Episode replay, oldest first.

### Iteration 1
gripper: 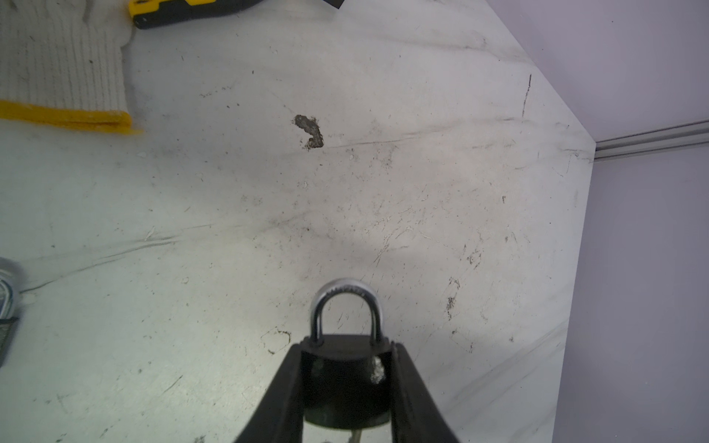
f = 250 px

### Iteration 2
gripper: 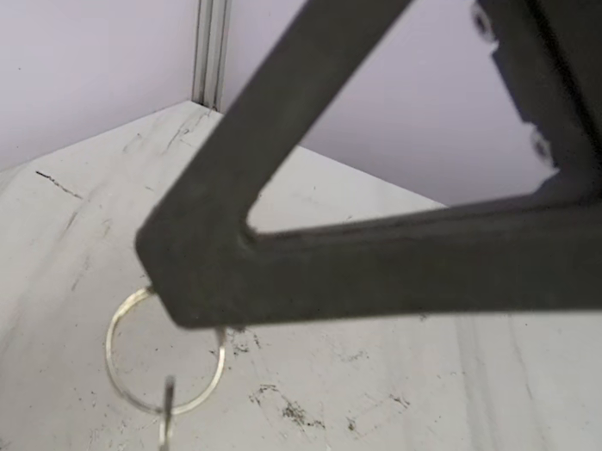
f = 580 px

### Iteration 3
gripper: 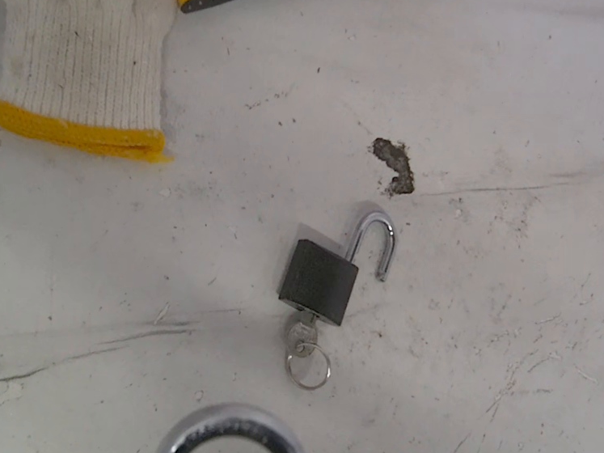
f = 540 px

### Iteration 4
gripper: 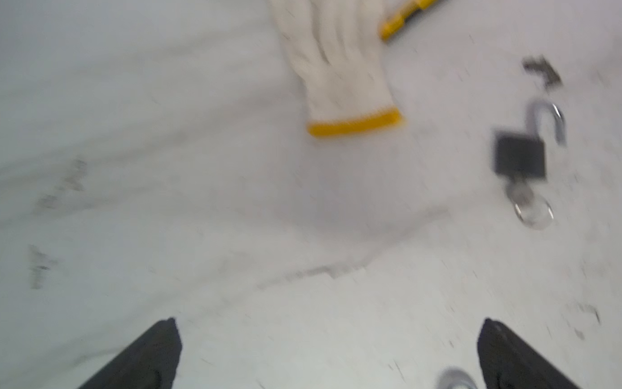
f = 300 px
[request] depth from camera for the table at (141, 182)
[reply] Around 234 mm
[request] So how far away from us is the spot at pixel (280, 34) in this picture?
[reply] Around 239 mm
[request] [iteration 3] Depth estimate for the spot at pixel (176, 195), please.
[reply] Around 235 mm
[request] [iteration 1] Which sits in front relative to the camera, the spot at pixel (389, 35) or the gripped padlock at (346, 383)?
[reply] The gripped padlock at (346, 383)
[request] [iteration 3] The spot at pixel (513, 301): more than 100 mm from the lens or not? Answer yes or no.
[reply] Yes
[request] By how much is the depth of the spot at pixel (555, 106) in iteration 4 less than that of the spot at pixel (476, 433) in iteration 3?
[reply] 81 mm
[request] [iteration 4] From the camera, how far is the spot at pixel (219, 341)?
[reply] Around 214 mm
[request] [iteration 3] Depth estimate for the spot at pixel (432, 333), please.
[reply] Around 291 mm
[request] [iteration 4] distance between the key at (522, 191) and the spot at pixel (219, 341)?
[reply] Around 231 mm
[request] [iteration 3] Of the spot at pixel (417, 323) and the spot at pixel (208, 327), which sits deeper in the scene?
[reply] The spot at pixel (417, 323)
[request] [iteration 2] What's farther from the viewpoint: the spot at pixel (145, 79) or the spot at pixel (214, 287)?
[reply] The spot at pixel (145, 79)
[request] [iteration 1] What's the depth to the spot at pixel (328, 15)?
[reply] Around 227 mm
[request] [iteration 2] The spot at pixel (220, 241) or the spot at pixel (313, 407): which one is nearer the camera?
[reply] The spot at pixel (220, 241)
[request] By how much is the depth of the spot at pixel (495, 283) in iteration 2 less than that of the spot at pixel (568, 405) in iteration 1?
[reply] 396 mm
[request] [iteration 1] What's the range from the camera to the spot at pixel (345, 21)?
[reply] Around 236 mm
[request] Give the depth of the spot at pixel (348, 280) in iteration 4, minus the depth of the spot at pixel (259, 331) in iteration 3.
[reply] -35 mm
